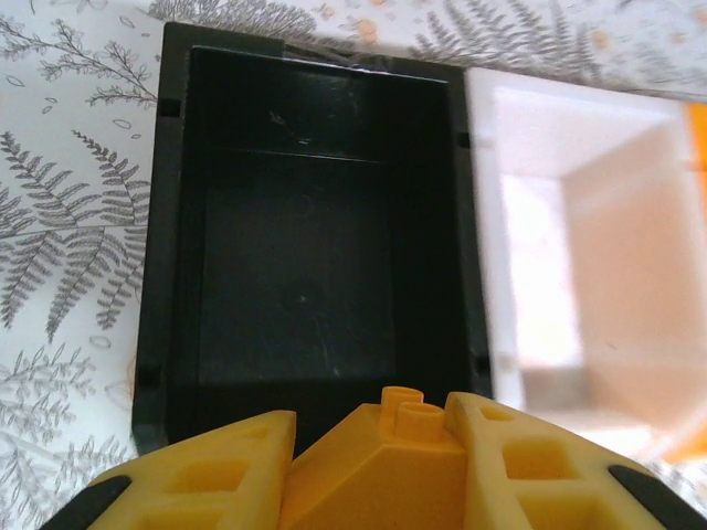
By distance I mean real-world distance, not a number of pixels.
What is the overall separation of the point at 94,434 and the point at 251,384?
2.76 inches

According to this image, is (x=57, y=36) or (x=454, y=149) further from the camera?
(x=57, y=36)

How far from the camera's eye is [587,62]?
311mm

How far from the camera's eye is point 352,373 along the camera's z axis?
8.70 inches

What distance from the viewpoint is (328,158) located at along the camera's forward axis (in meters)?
0.240

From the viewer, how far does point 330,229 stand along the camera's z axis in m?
0.233

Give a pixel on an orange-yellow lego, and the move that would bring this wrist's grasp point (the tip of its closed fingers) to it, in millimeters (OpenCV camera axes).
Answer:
(381, 457), offset (2, -3, -23)

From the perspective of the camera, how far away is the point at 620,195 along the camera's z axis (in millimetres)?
242

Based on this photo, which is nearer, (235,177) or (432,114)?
(432,114)

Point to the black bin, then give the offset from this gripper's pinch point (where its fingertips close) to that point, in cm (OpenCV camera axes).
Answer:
[310,254], offset (-2.6, -4.0, 13.4)

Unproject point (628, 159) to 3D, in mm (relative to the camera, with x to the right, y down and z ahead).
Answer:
(150, -59, 235)

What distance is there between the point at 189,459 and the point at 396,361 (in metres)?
0.166

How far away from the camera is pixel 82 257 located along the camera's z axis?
0.662ft

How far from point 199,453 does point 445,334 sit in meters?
0.126

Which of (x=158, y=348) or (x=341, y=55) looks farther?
(x=341, y=55)

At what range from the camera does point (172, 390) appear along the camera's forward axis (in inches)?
5.59

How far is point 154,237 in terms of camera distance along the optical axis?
0.453ft

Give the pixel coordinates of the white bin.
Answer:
[576, 242]

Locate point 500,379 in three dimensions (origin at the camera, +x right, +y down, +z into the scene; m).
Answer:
(0.053, 0.042, 0.158)
